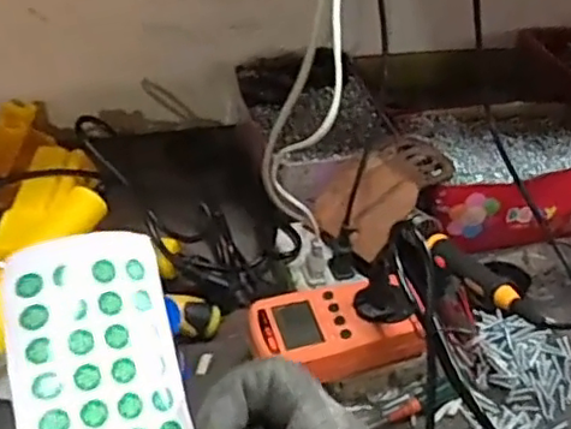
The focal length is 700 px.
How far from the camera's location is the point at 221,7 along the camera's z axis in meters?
0.76

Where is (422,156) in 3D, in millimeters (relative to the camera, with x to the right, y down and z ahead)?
(128, -54, 643)

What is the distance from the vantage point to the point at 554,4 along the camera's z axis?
0.81 metres

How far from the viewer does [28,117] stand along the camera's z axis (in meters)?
0.75

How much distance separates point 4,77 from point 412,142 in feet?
1.37

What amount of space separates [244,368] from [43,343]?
7.3 cm

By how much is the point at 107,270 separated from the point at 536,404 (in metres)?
0.37

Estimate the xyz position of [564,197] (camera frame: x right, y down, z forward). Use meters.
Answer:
(0.270, -0.016, 0.650)

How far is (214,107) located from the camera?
818 millimetres

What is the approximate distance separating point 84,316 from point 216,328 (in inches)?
12.27

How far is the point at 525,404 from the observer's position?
516 millimetres

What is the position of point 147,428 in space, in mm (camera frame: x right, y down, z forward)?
(-49, 78, 268)

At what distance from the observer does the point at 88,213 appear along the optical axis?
60.7cm

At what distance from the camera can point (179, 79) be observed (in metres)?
0.79

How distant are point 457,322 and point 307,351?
0.17 m

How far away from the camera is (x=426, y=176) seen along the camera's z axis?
62.3 centimetres

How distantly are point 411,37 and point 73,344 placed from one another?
0.67m

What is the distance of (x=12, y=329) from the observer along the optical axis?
26.6 cm
